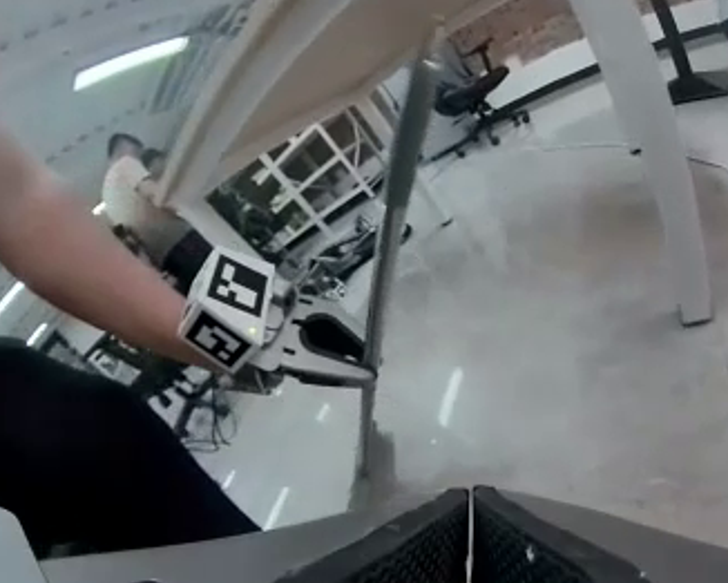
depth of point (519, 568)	6.3 cm
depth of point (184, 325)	29.1 cm
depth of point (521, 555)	6.4 cm
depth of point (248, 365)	31.2 cm
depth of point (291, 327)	34.4 cm
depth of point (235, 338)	28.8 cm
